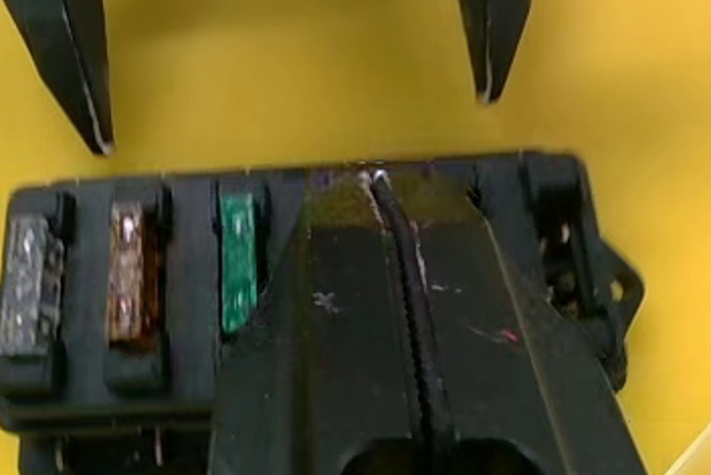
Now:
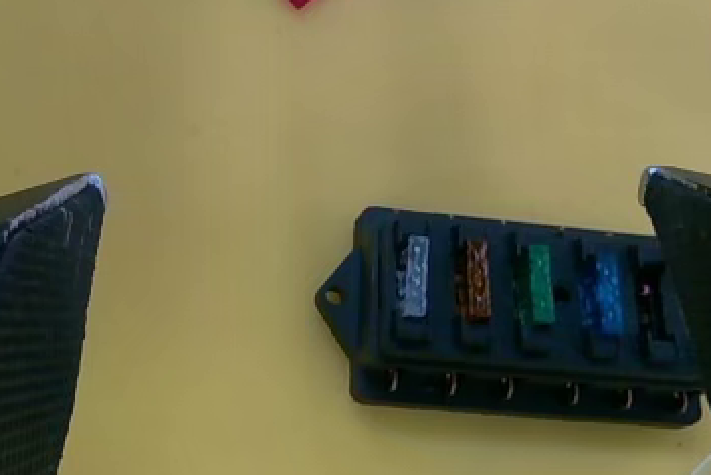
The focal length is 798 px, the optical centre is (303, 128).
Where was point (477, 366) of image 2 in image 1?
[162, 417]
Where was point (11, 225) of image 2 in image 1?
on the gripper
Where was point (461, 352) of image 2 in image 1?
[117, 399]
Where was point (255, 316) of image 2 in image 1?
out of view
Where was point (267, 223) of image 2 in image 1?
out of view
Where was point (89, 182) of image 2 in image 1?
on the gripper
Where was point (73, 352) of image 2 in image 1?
on the gripper
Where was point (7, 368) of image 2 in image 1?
on the gripper
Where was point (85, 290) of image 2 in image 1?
on the gripper
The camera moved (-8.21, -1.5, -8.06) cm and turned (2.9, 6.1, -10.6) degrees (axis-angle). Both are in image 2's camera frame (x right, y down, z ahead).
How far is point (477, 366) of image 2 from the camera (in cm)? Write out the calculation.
Same point in image 1: (162, 417)
Lens distortion: small
Corrected for the turn = (162, 417) rotated by (-2.9, -6.1, 10.6) degrees = (11, 432)
Disparity in x = 11 - 477 = -466 px
Pixels from centre = 11 - 303 = -292 px
Depth = (focal length * move right - pixels from centre * move ahead) / disparity = (798 * (-8.21) - (-292) * (-8.06)) / (-466) = (-6551.58 - 2353.52) / (-466) = -8905.1 / (-466) = 19.1 cm
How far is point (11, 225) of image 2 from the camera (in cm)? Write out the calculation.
Same point in image 1: it moves with the camera, so can't triangulate
Depth ≈ 7.5 cm
